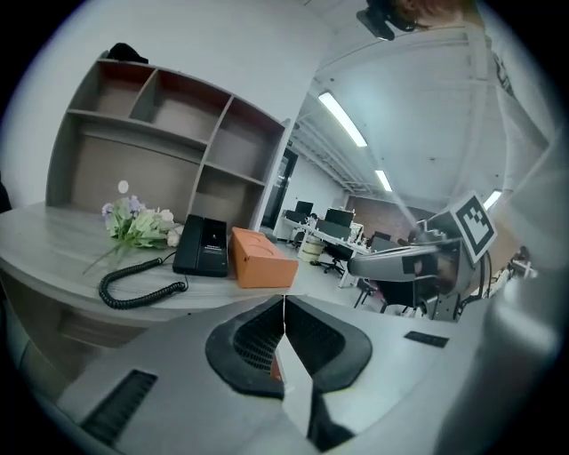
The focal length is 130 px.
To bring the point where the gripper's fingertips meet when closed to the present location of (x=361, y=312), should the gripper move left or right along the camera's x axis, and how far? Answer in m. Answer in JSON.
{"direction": "right", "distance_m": 0.040}

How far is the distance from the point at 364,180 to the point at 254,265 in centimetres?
478.9

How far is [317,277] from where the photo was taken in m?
2.278

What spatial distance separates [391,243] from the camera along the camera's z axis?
61.87 inches

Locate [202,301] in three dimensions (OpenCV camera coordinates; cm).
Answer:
(-14.1, 13.1, 19.4)

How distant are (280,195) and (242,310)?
383.0cm

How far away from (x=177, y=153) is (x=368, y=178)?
15.175 feet

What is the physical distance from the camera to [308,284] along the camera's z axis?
6.383 feet

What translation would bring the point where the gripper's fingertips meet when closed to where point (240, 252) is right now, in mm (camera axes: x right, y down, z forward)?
(-115, 11, 210)

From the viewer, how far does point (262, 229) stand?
3.698 m

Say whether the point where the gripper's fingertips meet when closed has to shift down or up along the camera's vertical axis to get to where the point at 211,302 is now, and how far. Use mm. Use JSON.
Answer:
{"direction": "down", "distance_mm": 82}

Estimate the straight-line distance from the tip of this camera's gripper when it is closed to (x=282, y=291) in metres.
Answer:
0.234

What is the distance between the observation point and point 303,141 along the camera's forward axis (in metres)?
3.150

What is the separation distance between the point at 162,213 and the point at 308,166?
13.712ft

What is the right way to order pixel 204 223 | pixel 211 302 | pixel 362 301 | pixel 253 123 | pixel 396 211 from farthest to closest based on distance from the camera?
pixel 396 211 > pixel 362 301 > pixel 253 123 > pixel 204 223 > pixel 211 302

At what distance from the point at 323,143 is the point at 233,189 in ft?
9.700

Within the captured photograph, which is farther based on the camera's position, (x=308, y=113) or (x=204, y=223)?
(x=308, y=113)

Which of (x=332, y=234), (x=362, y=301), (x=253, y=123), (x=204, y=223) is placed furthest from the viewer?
(x=332, y=234)

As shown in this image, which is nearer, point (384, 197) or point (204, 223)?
point (204, 223)

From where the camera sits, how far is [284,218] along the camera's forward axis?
12.285 ft

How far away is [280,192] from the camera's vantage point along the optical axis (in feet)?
12.316

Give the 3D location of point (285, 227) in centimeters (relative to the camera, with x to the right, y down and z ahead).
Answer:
(7.5, 0.3, 403.5)

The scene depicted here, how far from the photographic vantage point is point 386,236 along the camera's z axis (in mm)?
3579

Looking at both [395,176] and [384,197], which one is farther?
[384,197]

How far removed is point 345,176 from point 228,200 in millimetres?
4520

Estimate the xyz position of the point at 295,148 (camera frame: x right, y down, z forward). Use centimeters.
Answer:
(34.9, -223.2, 347.9)

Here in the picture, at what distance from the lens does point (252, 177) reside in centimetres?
61.1
